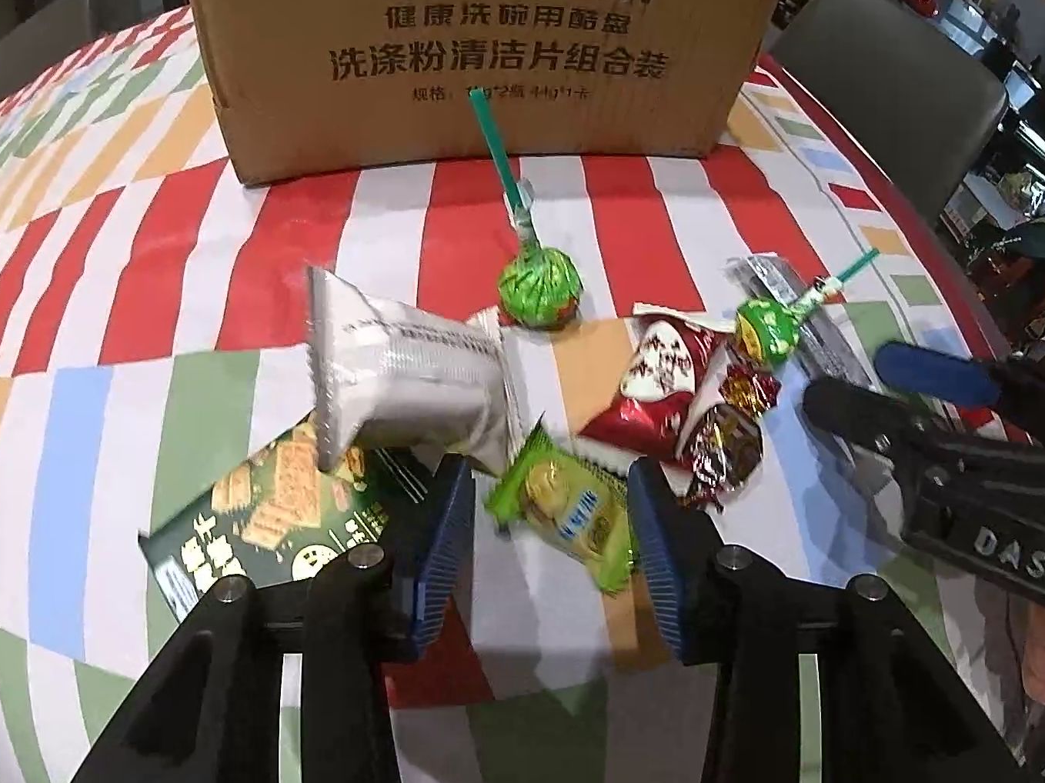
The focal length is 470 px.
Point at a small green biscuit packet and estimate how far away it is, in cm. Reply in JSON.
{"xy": [567, 508], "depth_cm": 11.2}
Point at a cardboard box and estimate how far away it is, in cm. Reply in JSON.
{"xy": [479, 27], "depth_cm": 13.8}
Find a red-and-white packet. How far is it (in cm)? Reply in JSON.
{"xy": [659, 377], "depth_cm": 12.9}
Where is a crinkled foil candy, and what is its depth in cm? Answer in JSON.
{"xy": [725, 442], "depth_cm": 12.4}
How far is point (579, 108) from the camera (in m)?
0.18
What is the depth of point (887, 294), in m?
0.20
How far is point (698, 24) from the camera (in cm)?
15.0
